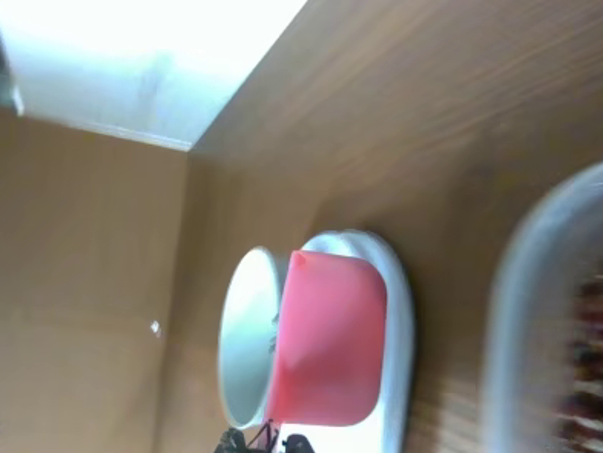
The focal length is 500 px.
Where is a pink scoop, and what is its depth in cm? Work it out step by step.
Location: (326, 386)
Endpoints: (320, 424), (342, 256)
Size in the image = √((342 − 320)² + (424 − 256)²) = 169 px
True size ≈ 4.0 cm
Depth = focal length × true size / size in the image = 500 × 4.0 / 169 = 11.8 cm
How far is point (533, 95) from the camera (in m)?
0.246
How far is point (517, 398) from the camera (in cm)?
14.6
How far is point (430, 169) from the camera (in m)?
0.316
